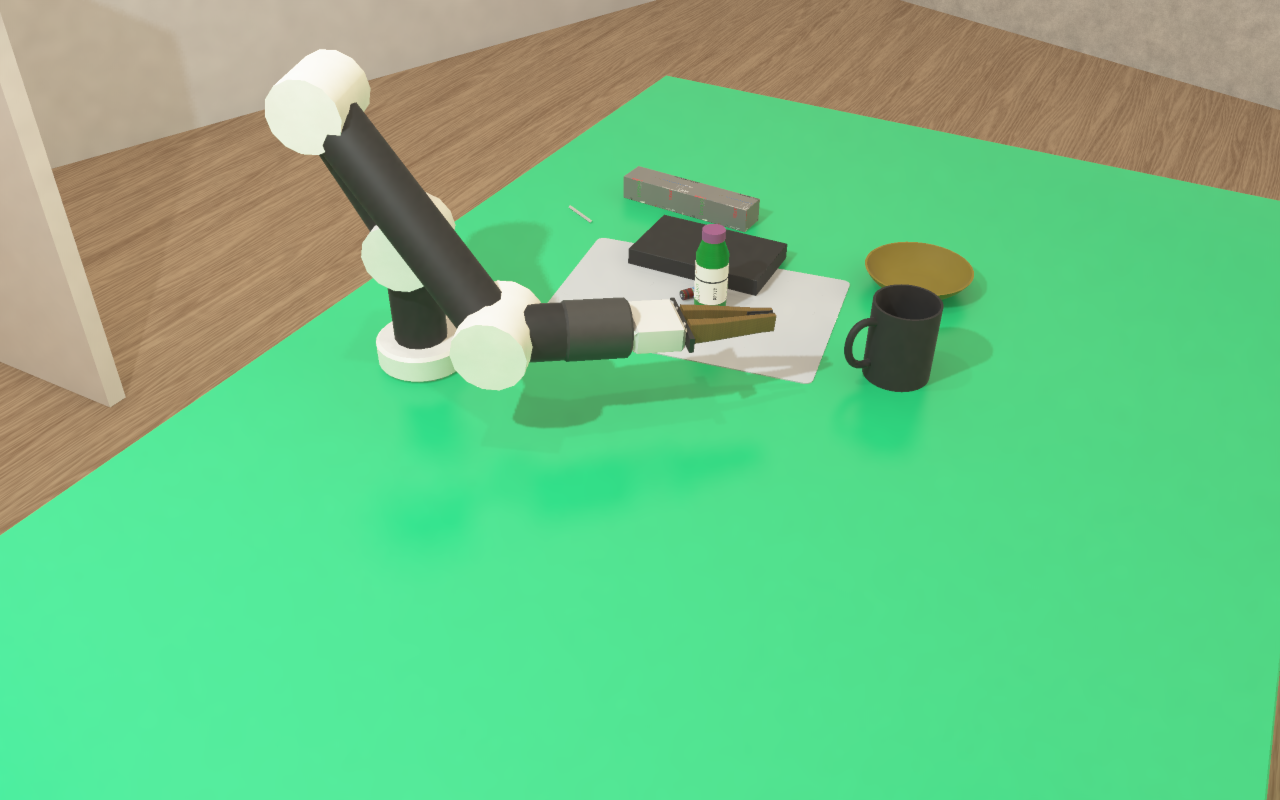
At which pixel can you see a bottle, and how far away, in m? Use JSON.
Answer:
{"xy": [711, 267], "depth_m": 1.446}

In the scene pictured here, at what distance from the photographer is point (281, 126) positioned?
3.904 feet

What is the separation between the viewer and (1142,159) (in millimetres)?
3748

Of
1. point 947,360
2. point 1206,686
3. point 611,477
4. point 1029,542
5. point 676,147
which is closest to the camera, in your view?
point 1206,686

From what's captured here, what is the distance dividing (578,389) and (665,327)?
0.169 metres

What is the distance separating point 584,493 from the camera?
3.943ft

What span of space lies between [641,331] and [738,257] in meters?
0.383

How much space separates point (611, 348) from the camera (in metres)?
1.228

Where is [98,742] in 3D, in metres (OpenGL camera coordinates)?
(-0.454, -0.287, -0.943)

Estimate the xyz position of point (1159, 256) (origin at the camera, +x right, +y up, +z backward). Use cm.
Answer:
(75.3, 20.8, -163.1)

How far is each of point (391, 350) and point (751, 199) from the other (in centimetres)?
61.8

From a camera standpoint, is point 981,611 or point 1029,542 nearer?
point 981,611

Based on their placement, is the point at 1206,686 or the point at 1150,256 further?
the point at 1150,256

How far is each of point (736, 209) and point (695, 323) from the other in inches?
18.27

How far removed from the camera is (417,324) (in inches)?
52.56

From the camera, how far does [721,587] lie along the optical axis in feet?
3.587

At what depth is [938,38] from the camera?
4.693m

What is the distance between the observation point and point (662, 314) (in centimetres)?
125.9
